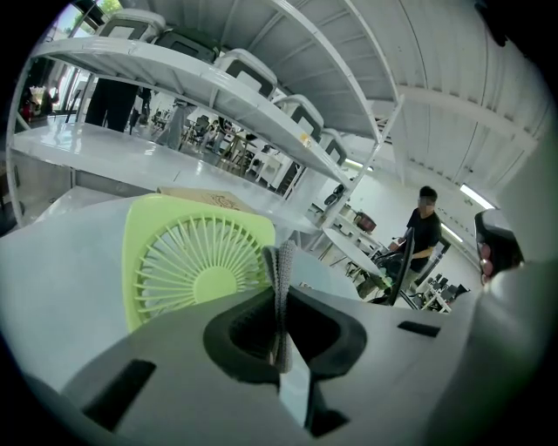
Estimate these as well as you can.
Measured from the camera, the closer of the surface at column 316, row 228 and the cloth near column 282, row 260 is the cloth near column 282, row 260.
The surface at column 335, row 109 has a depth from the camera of 74.9 cm.
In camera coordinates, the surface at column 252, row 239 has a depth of 12.4 cm.
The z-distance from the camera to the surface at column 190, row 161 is 68.7 cm.
